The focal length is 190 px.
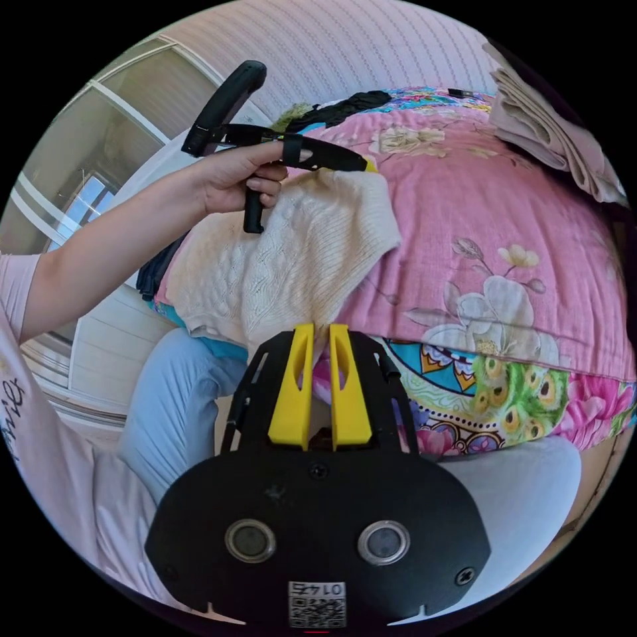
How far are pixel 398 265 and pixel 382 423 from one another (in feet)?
0.565

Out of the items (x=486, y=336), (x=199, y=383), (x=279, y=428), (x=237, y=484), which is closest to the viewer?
(x=237, y=484)

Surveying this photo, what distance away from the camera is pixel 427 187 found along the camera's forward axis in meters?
0.201

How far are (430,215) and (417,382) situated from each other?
20.1cm

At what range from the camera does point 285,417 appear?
65 millimetres

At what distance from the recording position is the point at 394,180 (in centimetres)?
23.6

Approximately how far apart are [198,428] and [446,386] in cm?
43.8

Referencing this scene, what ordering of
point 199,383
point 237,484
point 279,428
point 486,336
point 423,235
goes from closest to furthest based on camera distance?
1. point 237,484
2. point 279,428
3. point 486,336
4. point 423,235
5. point 199,383

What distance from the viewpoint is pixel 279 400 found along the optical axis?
0.071m

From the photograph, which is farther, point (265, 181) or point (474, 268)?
point (265, 181)

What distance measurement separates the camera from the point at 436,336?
0.158m

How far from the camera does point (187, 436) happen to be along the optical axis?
0.276 m

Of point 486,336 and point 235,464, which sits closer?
point 235,464

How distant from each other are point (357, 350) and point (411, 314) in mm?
106

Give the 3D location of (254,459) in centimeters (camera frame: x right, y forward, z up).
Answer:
(-2.0, 4.6, -4.1)

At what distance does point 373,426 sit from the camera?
2.41 inches

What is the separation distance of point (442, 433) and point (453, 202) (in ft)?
0.936

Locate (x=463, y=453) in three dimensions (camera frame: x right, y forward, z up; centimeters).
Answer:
(16.5, 14.5, -14.7)

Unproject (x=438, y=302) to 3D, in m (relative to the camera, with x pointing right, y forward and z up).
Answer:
(0.115, 0.159, 0.022)

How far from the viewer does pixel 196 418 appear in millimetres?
318

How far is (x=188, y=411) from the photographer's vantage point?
0.315 m

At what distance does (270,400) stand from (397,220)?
0.243 m

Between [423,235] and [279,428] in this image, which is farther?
[423,235]
